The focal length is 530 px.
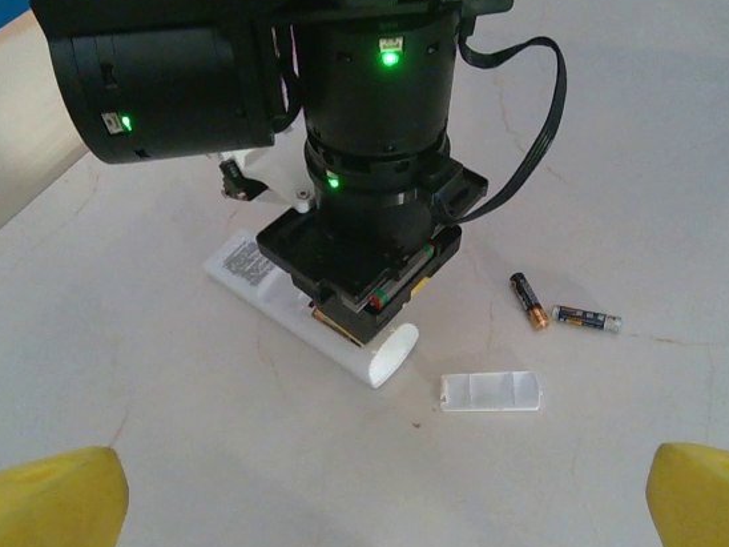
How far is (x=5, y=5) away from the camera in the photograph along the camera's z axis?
495 mm

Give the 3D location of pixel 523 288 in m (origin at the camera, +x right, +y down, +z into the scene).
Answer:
(0.108, 0.010, 0.353)

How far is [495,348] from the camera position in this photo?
1.116ft

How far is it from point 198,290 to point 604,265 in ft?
1.008

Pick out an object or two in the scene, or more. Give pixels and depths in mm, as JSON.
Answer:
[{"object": "remote", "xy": [382, 356], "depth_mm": 332}]

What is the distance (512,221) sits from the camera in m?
0.399

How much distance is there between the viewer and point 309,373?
35.7 centimetres

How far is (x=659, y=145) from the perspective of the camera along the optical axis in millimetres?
415

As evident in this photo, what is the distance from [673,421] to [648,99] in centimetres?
29.4

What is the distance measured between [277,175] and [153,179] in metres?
0.311

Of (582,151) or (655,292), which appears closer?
(655,292)

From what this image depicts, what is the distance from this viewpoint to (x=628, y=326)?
1.081 ft

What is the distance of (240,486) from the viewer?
0.320 metres

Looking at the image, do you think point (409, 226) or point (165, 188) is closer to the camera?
point (409, 226)

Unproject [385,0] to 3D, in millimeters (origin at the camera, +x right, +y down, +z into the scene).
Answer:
(6, -73, 140)

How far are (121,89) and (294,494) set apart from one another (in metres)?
0.243

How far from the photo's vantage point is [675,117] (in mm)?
430

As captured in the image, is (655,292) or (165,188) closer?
(655,292)
